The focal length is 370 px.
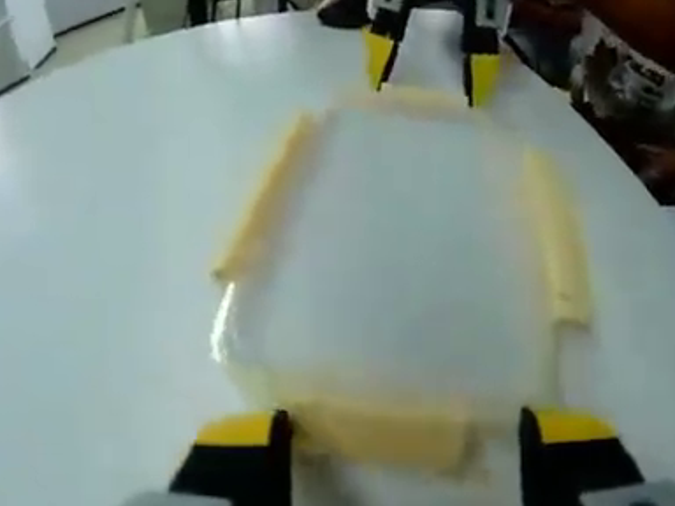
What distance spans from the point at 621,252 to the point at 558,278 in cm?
5.8

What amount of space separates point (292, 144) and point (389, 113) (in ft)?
0.253

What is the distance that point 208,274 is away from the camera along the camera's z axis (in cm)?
17.0

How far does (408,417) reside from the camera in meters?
0.129

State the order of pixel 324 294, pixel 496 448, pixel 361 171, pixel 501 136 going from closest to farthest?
pixel 496 448 < pixel 324 294 < pixel 361 171 < pixel 501 136

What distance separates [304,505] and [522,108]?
1.009ft

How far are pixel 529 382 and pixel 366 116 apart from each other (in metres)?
0.196

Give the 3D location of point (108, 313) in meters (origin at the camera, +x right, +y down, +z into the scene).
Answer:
(-0.116, 0.030, 0.158)

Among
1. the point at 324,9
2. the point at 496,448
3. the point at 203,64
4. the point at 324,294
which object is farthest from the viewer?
the point at 324,9

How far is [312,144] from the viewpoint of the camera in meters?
0.226

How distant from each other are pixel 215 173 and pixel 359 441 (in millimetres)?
167

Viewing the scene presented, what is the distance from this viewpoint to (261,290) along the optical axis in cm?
16.5

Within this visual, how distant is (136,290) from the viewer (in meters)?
0.165

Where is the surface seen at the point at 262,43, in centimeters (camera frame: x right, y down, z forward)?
(-8.5, -21.3, 33.3)

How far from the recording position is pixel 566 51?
835 mm

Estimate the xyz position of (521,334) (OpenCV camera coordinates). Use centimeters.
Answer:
(8.1, 3.8, 14.8)

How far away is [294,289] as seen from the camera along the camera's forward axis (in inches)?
6.50

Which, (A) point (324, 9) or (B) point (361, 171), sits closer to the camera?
(B) point (361, 171)

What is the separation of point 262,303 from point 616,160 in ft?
0.906

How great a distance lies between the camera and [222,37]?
13.78 inches

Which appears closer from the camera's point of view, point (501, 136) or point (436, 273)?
point (436, 273)

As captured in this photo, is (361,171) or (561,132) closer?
(361,171)

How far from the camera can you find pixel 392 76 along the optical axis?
283 millimetres
